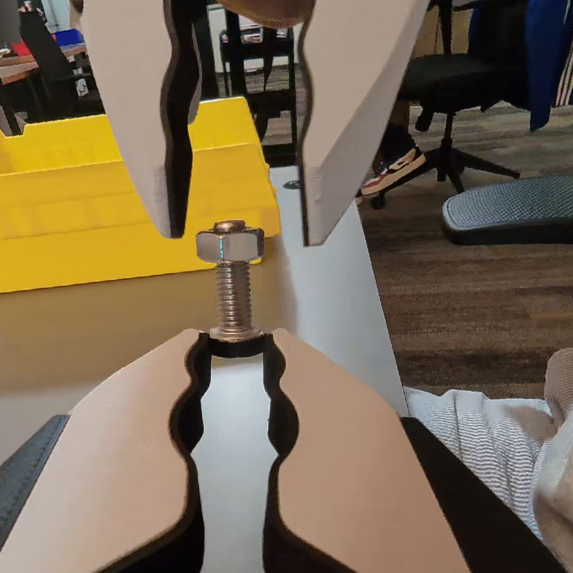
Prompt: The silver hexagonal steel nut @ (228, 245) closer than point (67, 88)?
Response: Yes

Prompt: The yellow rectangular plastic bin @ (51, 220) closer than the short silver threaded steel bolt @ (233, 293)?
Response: No

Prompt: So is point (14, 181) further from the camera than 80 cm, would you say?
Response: No

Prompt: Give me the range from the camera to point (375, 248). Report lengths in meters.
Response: Somewhere near 2.062 m.

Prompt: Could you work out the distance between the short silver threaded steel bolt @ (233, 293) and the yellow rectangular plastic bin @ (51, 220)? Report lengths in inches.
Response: I'd say 12.1 in.

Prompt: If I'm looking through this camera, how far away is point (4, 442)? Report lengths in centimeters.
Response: Approximately 25.0 cm.

